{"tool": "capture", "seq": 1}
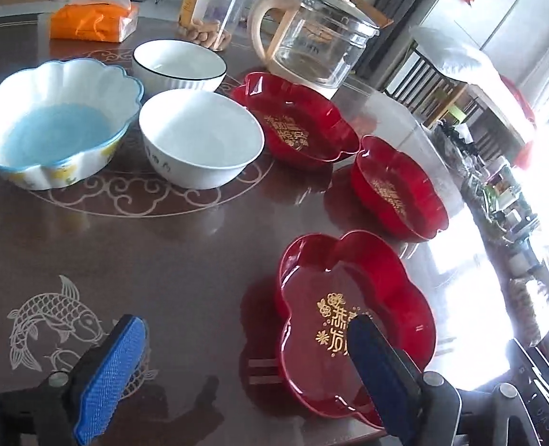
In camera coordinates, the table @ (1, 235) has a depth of sixteen centimetres.
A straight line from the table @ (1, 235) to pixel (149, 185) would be fourteen centimetres long.
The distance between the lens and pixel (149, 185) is twenty-five centimetres.
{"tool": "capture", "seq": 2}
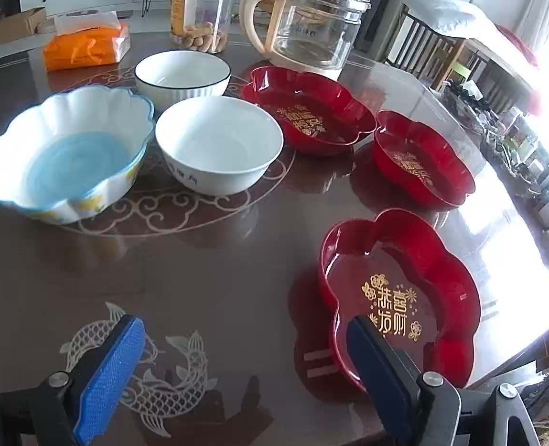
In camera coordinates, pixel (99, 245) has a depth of twenty-one centimetres.
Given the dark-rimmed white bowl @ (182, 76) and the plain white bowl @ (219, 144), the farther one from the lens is the dark-rimmed white bowl.
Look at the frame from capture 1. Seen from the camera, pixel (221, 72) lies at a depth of thirty-one centimetres.
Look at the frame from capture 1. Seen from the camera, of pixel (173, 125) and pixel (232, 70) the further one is pixel (232, 70).
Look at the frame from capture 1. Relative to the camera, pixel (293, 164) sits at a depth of thirty-three centimetres.
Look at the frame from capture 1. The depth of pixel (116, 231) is twenty-one centimetres.
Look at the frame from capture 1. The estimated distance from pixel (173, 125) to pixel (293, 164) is fourteen centimetres.
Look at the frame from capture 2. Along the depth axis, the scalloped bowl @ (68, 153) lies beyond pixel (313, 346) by four centimetres.
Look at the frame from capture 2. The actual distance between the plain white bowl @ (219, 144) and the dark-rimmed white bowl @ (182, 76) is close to fourteen centimetres.
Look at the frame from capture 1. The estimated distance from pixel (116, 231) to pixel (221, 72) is twenty-two centimetres.
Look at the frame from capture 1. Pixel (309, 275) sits twenty-six centimetres from the camera.
